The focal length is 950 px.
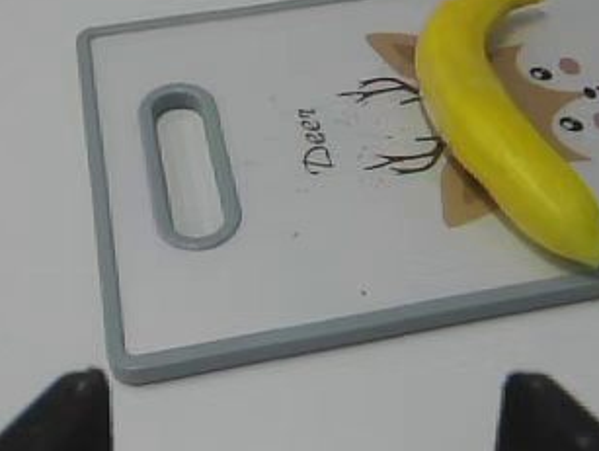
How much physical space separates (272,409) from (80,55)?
0.792 ft

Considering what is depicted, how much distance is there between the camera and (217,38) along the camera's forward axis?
0.53m

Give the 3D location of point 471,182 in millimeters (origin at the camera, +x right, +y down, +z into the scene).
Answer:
(82, -21, 460)

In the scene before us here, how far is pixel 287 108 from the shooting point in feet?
1.62

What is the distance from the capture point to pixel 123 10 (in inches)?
21.82

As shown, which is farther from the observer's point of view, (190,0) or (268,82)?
(190,0)

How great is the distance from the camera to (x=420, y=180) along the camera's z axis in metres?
0.46

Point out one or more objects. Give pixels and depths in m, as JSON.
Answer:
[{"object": "glossy bright-yellow curved plastic banana", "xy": [502, 118], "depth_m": 0.440}]

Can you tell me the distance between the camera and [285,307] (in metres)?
0.41

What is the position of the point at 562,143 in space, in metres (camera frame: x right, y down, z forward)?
(0.130, -0.041, 0.476)

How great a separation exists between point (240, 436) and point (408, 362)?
0.08m

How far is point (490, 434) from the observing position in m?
0.38

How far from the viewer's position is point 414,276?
42.6 centimetres

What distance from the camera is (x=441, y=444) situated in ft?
1.25

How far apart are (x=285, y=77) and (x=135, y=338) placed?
0.577ft

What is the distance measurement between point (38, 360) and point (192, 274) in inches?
2.93

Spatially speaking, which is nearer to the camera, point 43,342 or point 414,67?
point 43,342

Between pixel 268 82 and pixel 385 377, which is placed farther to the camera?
pixel 268 82
